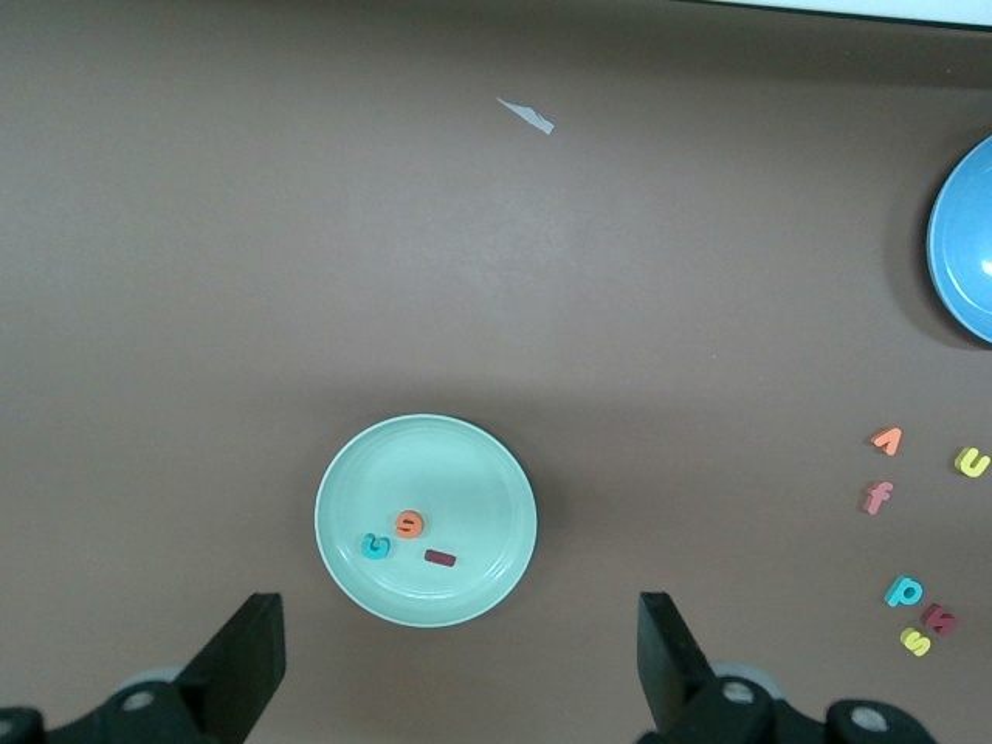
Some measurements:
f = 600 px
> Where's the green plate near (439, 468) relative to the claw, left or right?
left
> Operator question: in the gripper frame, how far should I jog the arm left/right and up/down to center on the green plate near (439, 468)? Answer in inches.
1.8 inches to the left and 2.1 inches down
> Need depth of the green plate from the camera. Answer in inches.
21.5 inches
